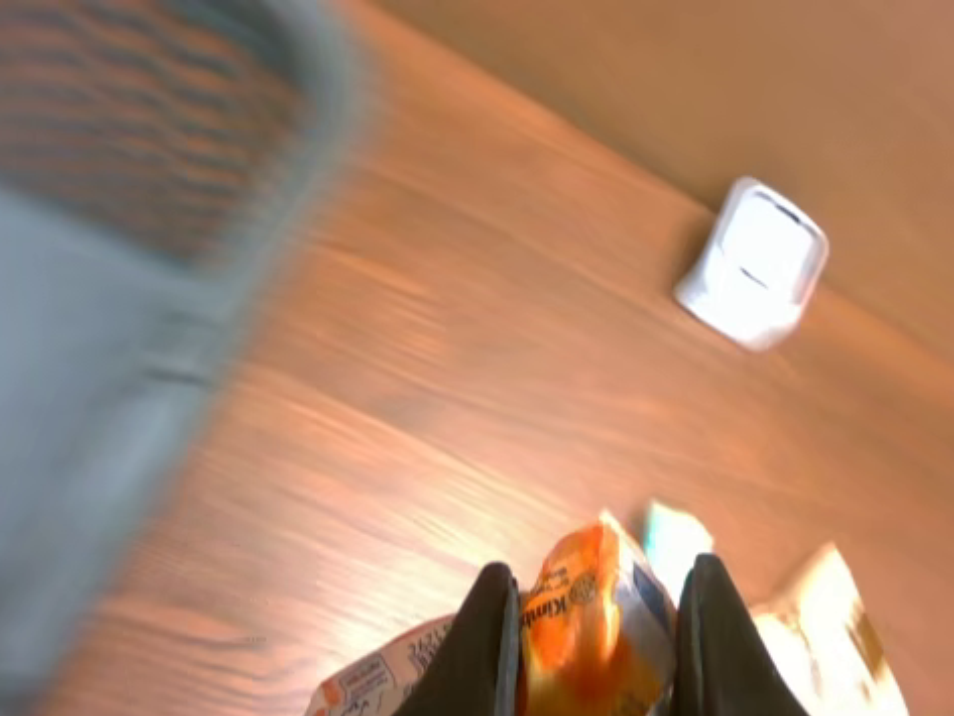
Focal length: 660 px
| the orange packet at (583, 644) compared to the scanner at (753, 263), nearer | the orange packet |
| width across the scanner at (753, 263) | 11.5 cm |
